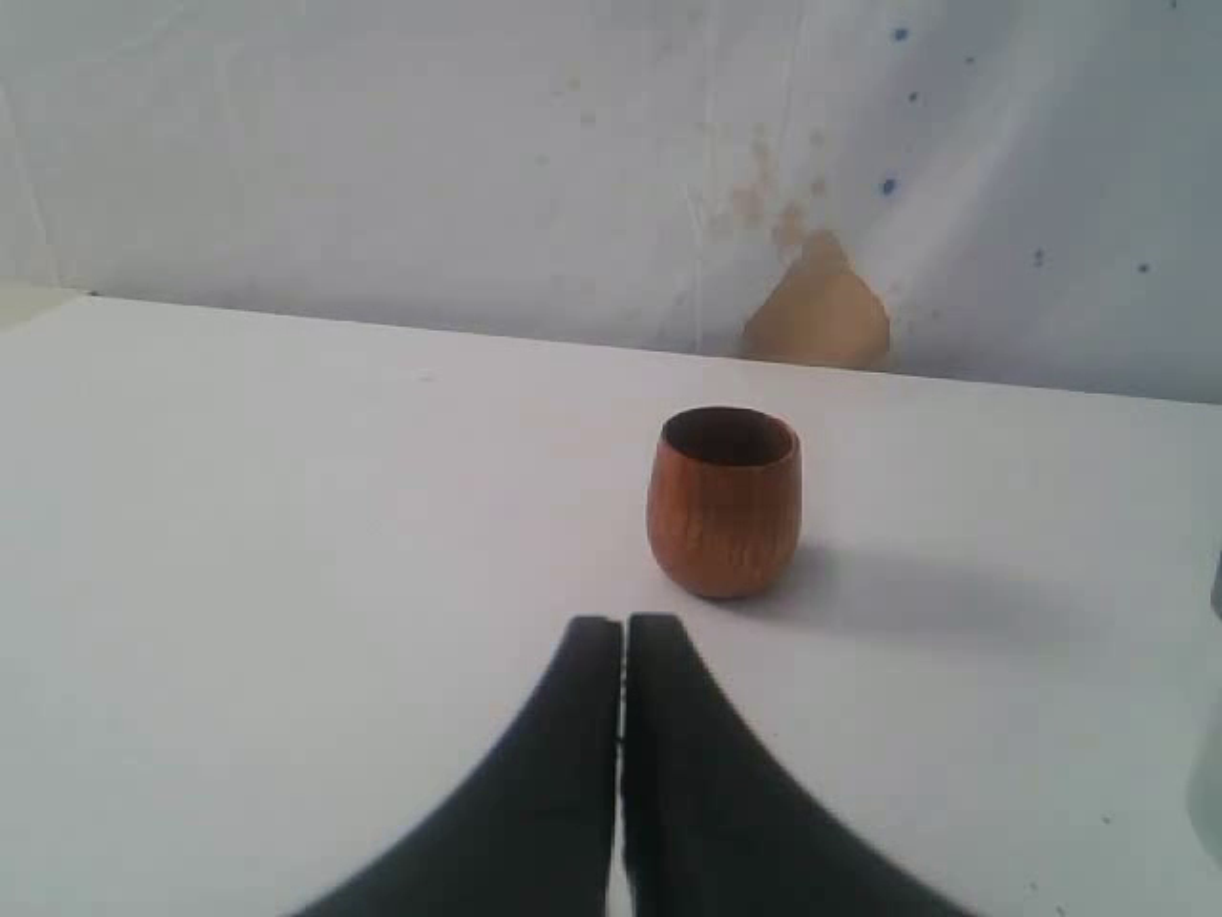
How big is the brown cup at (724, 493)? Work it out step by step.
True size ≈ 9.7 cm
Opposite edges: (724, 407), (724, 597)
Apparent size = 597 − 407 = 190 px
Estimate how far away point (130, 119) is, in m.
0.770
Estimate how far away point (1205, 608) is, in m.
0.472
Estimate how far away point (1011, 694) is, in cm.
41.1
